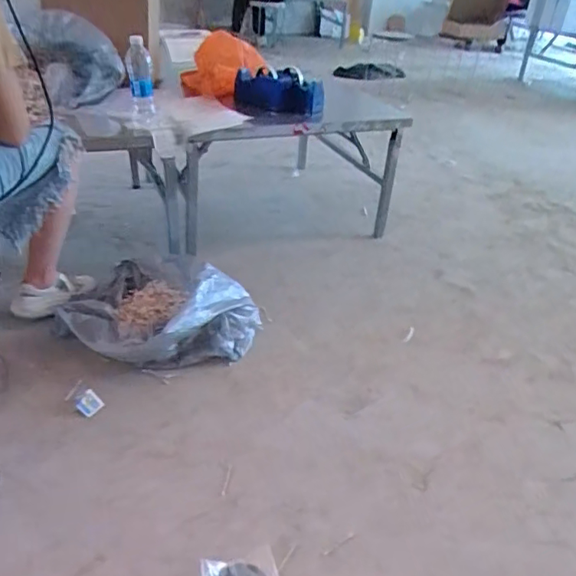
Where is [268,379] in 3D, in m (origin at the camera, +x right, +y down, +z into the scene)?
(-0.050, 0.235, 1.385)

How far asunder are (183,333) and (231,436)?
26.9cm

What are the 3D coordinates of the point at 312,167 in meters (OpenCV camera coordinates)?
(0.110, -0.535, 2.396)

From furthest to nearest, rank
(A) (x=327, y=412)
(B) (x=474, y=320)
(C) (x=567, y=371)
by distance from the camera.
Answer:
(B) (x=474, y=320), (C) (x=567, y=371), (A) (x=327, y=412)

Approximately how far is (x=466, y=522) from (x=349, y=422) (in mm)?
318

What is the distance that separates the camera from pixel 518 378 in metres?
1.398

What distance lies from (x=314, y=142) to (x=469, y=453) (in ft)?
4.816

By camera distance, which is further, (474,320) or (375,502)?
(474,320)

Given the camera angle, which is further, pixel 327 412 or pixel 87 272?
pixel 87 272

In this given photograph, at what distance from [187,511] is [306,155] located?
5.389ft

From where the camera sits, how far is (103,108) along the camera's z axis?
1.473 meters

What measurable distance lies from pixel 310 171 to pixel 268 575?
2082 mm

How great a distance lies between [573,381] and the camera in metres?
1.410

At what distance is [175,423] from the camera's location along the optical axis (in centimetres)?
124.3

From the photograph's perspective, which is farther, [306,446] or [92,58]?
[92,58]

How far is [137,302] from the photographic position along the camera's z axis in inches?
56.99

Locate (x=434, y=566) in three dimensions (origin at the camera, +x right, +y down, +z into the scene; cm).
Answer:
(27.0, 51.3, 99.5)

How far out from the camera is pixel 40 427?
1197 mm

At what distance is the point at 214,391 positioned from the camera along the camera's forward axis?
1.323 meters

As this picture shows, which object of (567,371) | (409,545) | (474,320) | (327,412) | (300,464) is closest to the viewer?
(409,545)

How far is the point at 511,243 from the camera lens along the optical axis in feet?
6.443

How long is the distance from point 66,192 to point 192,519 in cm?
78.0

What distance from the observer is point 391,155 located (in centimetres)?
174.3
